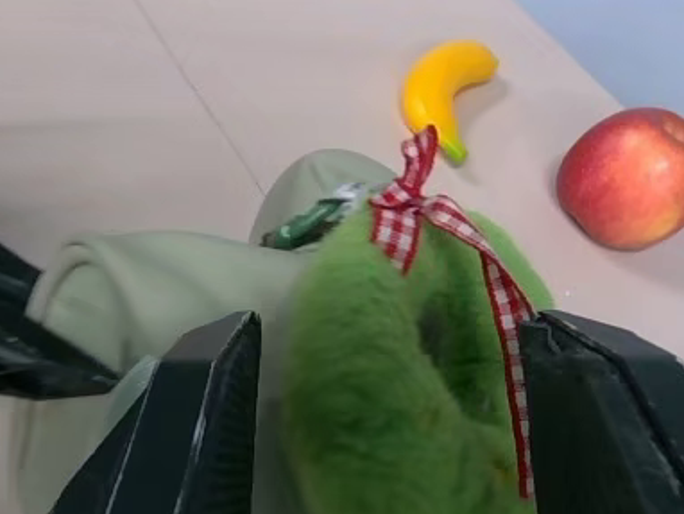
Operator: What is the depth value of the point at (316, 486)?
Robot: Estimated at 10.4 cm.
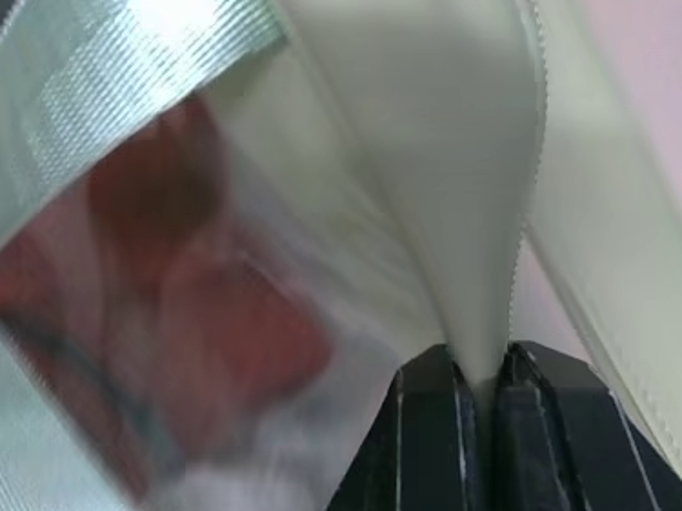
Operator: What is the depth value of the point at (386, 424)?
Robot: Estimated at 7.4 cm.
